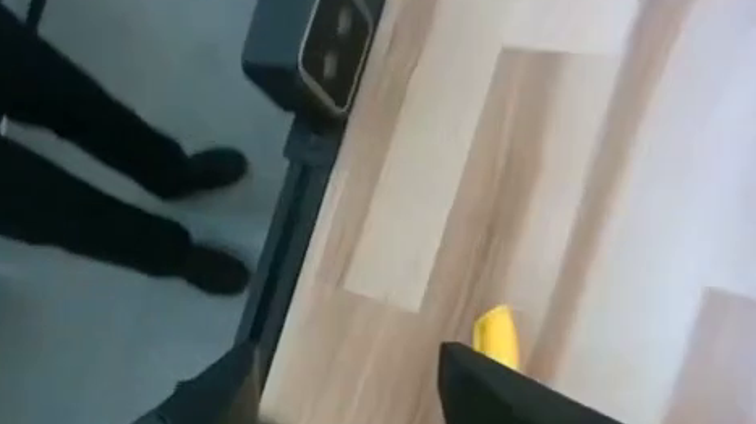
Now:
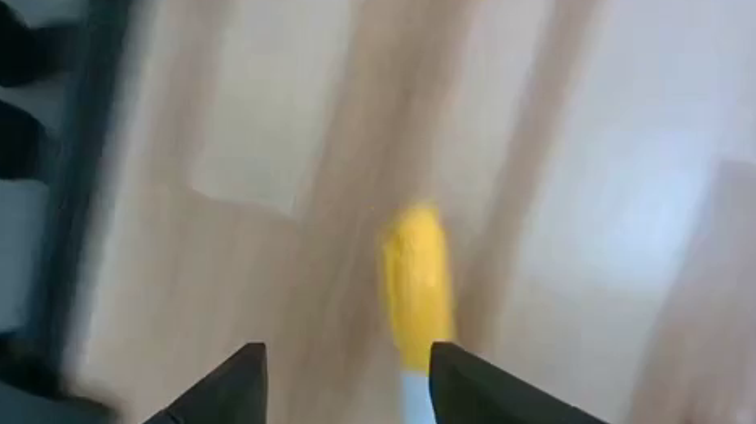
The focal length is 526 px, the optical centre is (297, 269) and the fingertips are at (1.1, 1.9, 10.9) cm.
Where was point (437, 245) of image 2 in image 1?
[510, 329]
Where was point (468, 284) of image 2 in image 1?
[531, 363]
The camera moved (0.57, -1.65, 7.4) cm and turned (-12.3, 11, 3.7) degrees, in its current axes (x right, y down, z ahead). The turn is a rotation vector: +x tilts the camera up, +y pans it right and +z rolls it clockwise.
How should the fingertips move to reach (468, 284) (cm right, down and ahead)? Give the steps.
Match in image 1: (531, 363)
Lens distortion: small
With the camera's turn undone = (531, 363) rotated by (12.3, -11, -3.7) degrees = (418, 236)
Parallax in x = 418 - 468 = -50 px
Pixels from centre = 418 - 297 = 121 px
Depth = (focal length * move right - pixels from centre * move ahead) / parallax = (526 * 0.57 - 121 * 7.4) / (-50) = (299.82 - 895.4) / (-50) = -595.58 / (-50) = 11.9 cm
Right of the camera = (x - centre x) * depth / focal length = (468 - 297) * 11.9 / 526 = 3.9 cm
Down from the camera = (y - centre y) * depth / focal length = (284 - 269) * 11.9 / 526 = 0.3 cm
Offset = (right, down, depth) - fingertips = (3.9, 0.3, 11.9) - (1.1, 1.9, 10.9) = (2.8, -1.6, 1.0) cm
Would closing now pinch that exact spot? maybe
